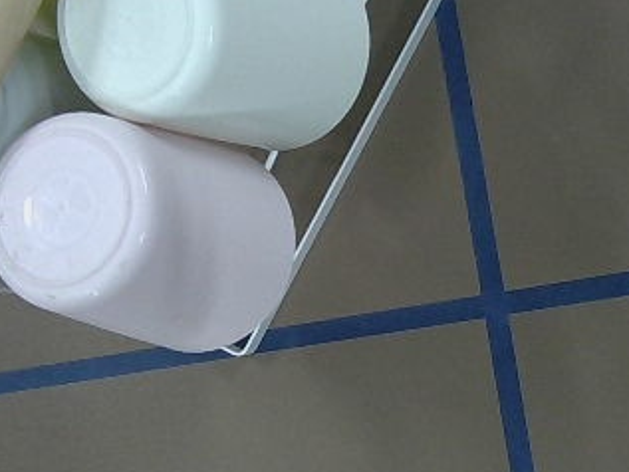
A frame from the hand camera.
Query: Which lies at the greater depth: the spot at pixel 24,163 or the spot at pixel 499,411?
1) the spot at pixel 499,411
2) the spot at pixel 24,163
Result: 1
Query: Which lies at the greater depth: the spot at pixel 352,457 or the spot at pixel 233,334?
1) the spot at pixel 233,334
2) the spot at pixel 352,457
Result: 2
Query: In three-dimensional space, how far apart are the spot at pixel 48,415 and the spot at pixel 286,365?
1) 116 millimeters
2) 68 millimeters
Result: 1
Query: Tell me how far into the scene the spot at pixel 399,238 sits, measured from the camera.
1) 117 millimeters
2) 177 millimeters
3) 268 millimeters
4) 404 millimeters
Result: 4
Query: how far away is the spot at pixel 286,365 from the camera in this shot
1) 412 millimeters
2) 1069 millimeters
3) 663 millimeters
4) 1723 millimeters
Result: 1
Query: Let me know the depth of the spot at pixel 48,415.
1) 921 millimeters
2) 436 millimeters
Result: 2
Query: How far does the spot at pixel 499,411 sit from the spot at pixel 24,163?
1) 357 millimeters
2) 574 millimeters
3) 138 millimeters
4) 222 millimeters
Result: 4
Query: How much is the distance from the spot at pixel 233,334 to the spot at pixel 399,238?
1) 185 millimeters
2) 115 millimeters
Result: 2
